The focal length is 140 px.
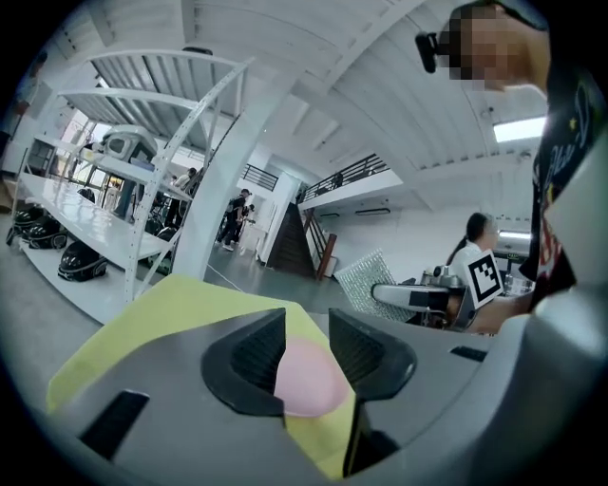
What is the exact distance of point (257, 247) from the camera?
139.42 inches

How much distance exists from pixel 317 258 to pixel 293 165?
4.45 metres

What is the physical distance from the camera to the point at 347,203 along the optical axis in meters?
4.14

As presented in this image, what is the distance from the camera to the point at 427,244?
2498 millimetres

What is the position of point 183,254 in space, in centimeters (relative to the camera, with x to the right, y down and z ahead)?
(-88.9, 11.1, 85.3)

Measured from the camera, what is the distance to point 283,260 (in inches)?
131.95

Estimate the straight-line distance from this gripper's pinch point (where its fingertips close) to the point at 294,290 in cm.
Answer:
220.8

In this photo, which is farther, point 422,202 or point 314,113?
point 314,113

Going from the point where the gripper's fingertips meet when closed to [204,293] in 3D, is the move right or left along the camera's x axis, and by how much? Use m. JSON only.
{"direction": "left", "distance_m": 0.389}

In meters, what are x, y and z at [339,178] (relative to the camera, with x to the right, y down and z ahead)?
(1.090, -2.007, 4.474)

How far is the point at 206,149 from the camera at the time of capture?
0.81 metres

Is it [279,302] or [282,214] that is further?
[282,214]

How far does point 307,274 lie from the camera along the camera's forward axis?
11.639ft

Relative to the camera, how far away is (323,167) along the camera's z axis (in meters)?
5.62

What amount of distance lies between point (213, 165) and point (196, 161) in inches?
219.68

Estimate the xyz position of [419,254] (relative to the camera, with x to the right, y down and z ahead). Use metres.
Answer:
(2.390, 0.326, 2.583)

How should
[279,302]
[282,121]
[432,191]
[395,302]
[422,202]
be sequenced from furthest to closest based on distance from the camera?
1. [282,121]
2. [422,202]
3. [432,191]
4. [279,302]
5. [395,302]

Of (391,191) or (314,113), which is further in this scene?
(314,113)

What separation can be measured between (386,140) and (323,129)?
3.28m

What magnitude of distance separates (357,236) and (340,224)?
3.160ft

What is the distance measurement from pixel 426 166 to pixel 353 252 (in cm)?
289.1

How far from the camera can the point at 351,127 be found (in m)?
1.53

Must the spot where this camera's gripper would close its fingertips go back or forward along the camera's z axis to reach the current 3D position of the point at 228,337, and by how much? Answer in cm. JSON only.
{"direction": "back", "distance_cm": 5.3}

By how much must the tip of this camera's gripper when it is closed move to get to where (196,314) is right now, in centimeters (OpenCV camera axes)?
(-33.2, 16.8, 22.2)

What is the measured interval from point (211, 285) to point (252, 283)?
140.2 centimetres

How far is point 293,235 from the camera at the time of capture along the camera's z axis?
427.3 cm

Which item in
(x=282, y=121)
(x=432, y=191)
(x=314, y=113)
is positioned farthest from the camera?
(x=282, y=121)
